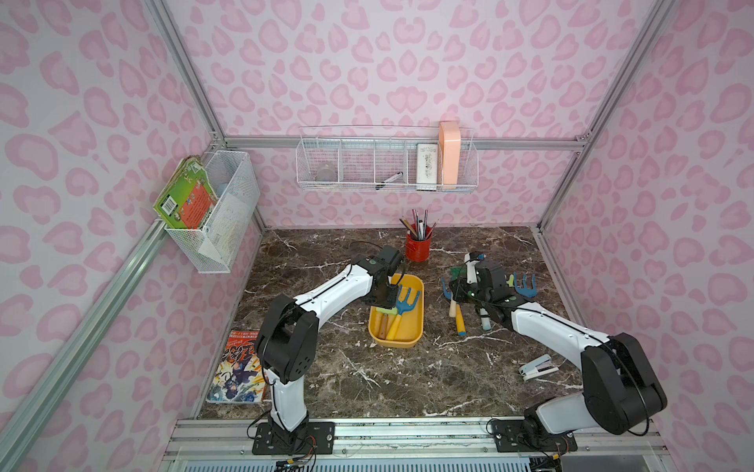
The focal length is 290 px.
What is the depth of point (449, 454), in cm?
72.9
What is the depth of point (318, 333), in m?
0.506
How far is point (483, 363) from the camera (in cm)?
87.7
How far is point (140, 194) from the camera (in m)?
0.678
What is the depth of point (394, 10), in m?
0.731
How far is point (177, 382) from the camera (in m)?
0.790
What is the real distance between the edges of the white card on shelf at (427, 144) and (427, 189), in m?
0.151
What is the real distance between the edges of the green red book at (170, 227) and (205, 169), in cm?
18.4
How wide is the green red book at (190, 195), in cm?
14.5
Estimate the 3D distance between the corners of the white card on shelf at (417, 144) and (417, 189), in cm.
14.5
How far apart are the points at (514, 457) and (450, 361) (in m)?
0.266
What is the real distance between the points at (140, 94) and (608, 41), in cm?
117.1
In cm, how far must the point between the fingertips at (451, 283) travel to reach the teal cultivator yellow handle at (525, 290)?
31.7
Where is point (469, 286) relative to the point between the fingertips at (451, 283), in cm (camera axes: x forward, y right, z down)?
-11.1, 2.6, -0.2
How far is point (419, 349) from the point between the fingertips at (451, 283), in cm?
22.4
